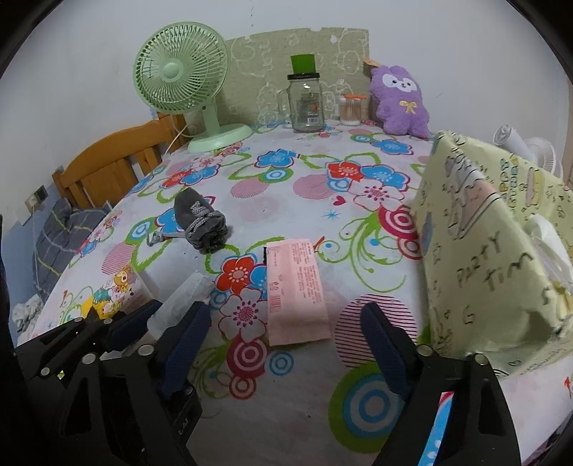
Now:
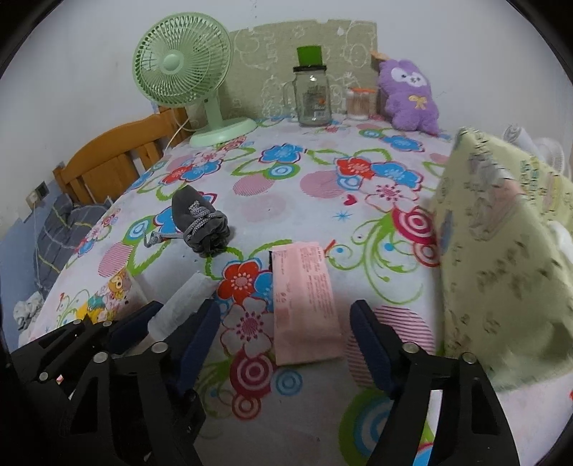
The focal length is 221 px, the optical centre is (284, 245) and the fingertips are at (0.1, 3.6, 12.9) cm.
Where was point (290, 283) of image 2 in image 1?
[282, 274]
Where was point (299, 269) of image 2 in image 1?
[291, 262]
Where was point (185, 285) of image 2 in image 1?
[183, 284]
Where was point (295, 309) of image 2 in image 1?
[287, 296]
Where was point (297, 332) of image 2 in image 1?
[288, 316]
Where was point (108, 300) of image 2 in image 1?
[114, 293]
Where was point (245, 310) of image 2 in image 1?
[242, 300]
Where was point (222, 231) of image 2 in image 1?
[220, 229]
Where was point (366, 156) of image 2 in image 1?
[356, 159]
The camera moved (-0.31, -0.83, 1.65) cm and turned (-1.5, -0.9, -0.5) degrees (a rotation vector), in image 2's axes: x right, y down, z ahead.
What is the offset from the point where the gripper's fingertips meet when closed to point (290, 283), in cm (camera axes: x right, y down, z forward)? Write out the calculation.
Same point in image 1: (282, 274)
Lens distortion: small
Without the rotation = (282, 274) rotated by (1.5, 0.9, 0.5) degrees = (285, 268)
Shift in y = 268 - 283 = -15 px
Pixels from centre = 268 - 245 = 23 px
Depth = (focal length * move down - pixels from centre * move ahead) / shift = (221 * (-0.83) - 23 * 1.65) / (-15) = (-183.43 - 37.95) / (-15) = -221.38 / (-15) = 14.8 cm
Right of the camera = (x - centre x) * depth / focal length = (290 - 284) * 14.8 / 221 = 0.4 cm
Down from the camera = (y - centre y) * depth / focal length = (283 - 245) * 14.8 / 221 = 2.5 cm
Offset = (right, down, depth) - fingertips = (0.4, 2.5, 14.8) - (0.1, 3.6, 12.9) = (0.3, -1.1, 1.9) cm
Is that point where the fingertips would close? no
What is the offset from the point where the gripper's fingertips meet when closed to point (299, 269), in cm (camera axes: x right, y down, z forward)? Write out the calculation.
Same point in image 1: (291, 262)
Lens distortion: small
Without the rotation = (291, 262) rotated by (1.5, 0.9, 0.5) degrees = (294, 256)
Shift in y = 256 - 269 = -13 px
Pixels from centre = 256 - 245 = 11 px
Depth = (focal length * move down - pixels from centre * move ahead) / shift = (221 * (-0.83) - 11 * 1.65) / (-13) = (-183.43 - 18.15) / (-13) = -201.58 / (-13) = 15.5 cm
Right of the camera = (x - centre x) * depth / focal length = (299 - 284) * 15.5 / 221 = 1.1 cm
Down from the camera = (y - centre y) * depth / focal length = (269 - 245) * 15.5 / 221 = 1.7 cm
Offset = (right, down, depth) - fingertips = (1.1, 1.7, 15.5) - (0.1, 3.6, 12.9) = (1.0, -1.9, 2.6) cm
Is that point where the fingertips would close? no
